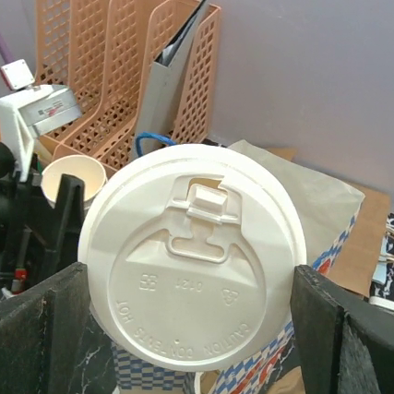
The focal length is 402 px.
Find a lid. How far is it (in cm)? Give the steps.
Location: (192, 223)
Endpoints: (159, 365), (222, 148)
Size in pixels = √((222 − 159)² + (365 − 148)²) = 226 px
Physical size ≈ 8.4 cm
Distance from the camera = focal length × physical size / size in pixels = 402 × 8.4 / 226 = 14.9 cm
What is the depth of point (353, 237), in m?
0.678
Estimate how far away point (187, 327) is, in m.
0.148
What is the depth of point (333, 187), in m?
0.445
